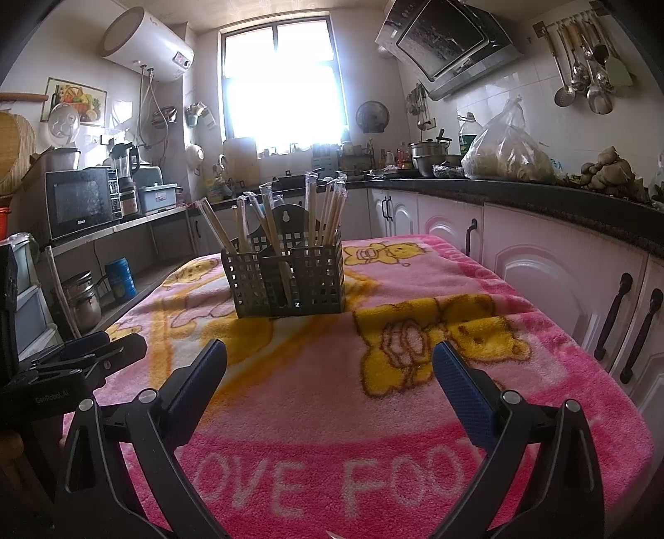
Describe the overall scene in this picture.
A gripper with two dark jaws faces a surface covered by a pink and yellow blanket, with a dark basket of long thin items standing on it. Around it is a kitchen with pale cabinets, a dark countertop and a bright window at the back. Appliances stand on the left, and utensils hang on the wall at the right.

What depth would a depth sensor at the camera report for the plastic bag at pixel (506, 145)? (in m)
0.437

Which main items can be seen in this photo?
A patterned blanket, a dark basket holding long thin items, a microwave, a water heater, a range hood, hanging utensils, cabinets and a plastic bag are in view.

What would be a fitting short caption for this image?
Gripper facing a blanket-covered surface in a kitchen

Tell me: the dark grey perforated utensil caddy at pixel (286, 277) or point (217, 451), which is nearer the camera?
point (217, 451)

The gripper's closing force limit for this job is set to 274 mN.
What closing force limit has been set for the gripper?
The closing force limit is set to 274 mN.

